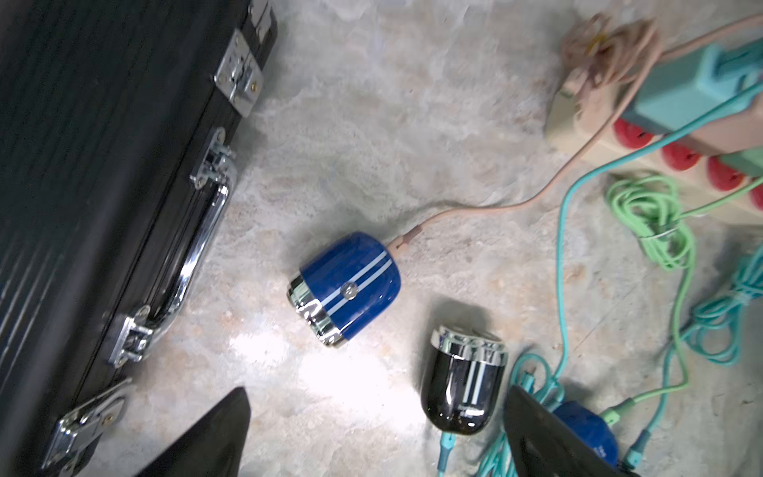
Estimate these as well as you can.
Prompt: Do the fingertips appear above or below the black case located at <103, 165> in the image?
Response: below

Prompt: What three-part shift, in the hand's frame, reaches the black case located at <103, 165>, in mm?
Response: 128 left; 62 up; 65 forward

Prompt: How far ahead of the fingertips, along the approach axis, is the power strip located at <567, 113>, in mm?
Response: 159

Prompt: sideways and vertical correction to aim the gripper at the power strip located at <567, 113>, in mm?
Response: 145 right; 79 up

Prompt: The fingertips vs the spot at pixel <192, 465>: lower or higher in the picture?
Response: higher

